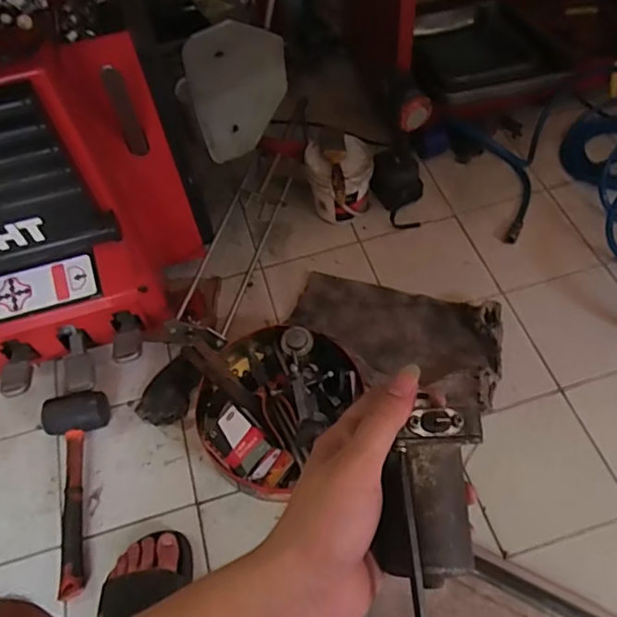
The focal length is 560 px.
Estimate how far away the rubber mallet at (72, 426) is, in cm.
83.9
